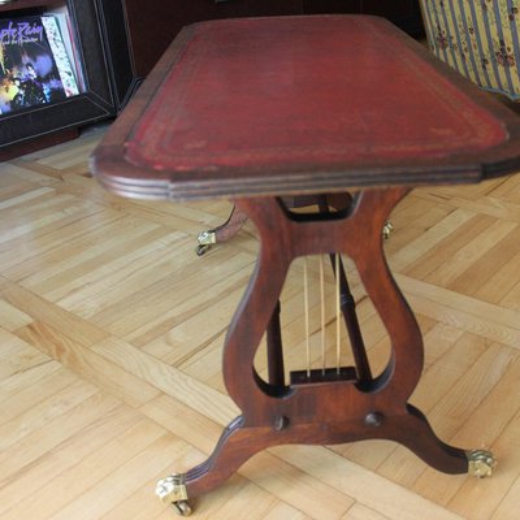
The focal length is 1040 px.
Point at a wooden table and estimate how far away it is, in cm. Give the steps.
Pixel: (323, 148)
Edges: (295, 20), (330, 441)
Apparent span = sqrt((330 - 295)^2 + (441 - 20)^2) = 422 px
True span ≈ 61.2 cm
Depth = focal length * true span / apparent span = 1040 * 61.2 / 422 = 150.8 cm
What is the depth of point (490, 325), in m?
1.96
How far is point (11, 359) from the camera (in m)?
1.90
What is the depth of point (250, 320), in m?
1.49
